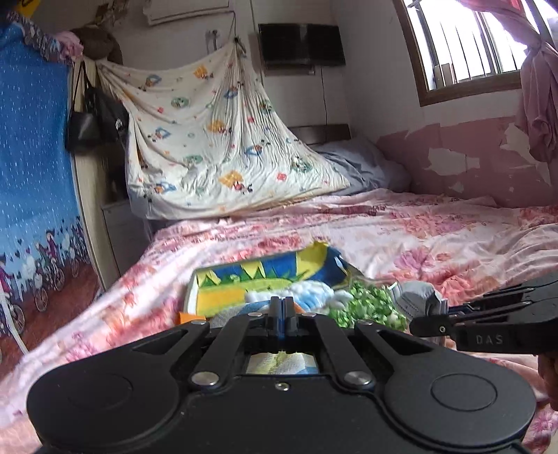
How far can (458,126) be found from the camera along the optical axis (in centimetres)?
106.1

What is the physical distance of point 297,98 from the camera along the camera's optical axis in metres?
2.034

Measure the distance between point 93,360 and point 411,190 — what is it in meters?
1.821

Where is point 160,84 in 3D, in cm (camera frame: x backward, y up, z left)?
(-155.9, 116.5, 93.1)

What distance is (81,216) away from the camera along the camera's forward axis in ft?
3.983

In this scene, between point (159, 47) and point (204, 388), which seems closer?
point (204, 388)

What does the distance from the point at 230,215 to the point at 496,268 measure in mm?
1217

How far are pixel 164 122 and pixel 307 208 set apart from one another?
3.953 ft

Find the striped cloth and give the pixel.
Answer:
(279, 363)

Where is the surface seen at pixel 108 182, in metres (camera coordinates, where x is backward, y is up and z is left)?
(-1.573, 0.411, 1.296)

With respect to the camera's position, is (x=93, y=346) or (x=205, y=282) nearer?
(x=93, y=346)

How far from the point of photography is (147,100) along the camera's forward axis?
4.949 ft

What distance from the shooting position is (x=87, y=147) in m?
1.196

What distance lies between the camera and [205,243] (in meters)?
1.055

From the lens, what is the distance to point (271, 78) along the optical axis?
195.1 cm

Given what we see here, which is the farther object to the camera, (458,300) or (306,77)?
(306,77)

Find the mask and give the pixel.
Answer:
(415, 300)

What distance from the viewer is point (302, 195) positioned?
1.387m

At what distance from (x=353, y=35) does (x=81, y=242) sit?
2581mm
